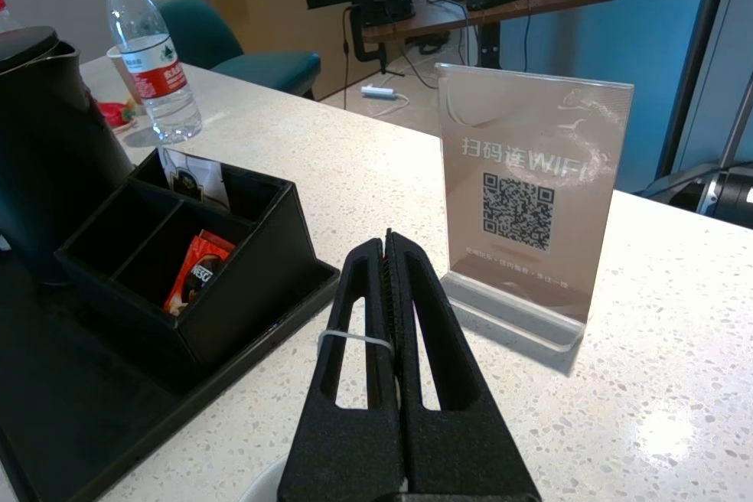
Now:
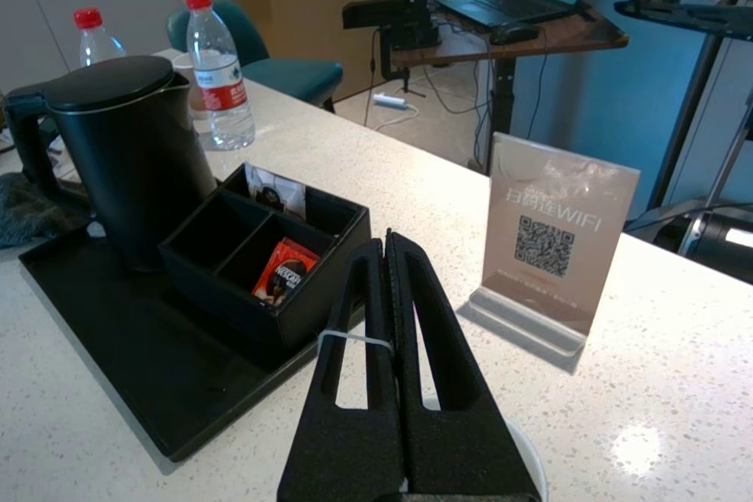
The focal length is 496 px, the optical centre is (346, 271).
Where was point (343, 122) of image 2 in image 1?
[300, 101]
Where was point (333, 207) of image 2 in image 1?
[255, 187]
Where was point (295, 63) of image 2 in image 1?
[268, 57]
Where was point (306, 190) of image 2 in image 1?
[222, 170]
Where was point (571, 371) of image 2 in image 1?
[566, 371]
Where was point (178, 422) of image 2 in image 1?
[65, 471]
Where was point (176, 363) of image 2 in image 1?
[76, 394]
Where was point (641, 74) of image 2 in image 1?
[637, 33]
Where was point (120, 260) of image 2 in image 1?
[32, 274]
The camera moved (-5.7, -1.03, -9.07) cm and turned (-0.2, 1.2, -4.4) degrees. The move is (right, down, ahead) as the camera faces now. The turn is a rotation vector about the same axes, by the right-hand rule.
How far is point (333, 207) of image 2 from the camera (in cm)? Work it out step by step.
Same point in image 1: (255, 187)
Lens distortion: small
With the camera's turn undone = (255, 187) rotated by (0.2, -1.2, 4.4) degrees = (251, 178)
Parallax in x = 251 - 333 = -82 px
Pixels from centre = 251 - 346 = -95 px
Depth = (focal length * move right - pixels from centre * move ahead) / parallax = (496 * (-5.7) - (-95) * (-9.07)) / (-82) = (-2827.2 - 861.65) / (-82) = -3688.85 / (-82) = 45.0 cm
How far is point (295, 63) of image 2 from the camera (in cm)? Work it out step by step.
Same point in image 1: (268, 57)
Lens distortion: small
With the camera's turn undone = (268, 57) rotated by (0.2, -1.2, 4.4) degrees = (274, 48)
Parallax in x = 274 - 295 = -21 px
Pixels from centre = 274 - 346 = -72 px
Depth = (focal length * move right - pixels from centre * move ahead) / parallax = (496 * (-5.7) - (-72) * (-9.07)) / (-21) = (-2827.2 - 653.04) / (-21) = -3480.24 / (-21) = 165.7 cm
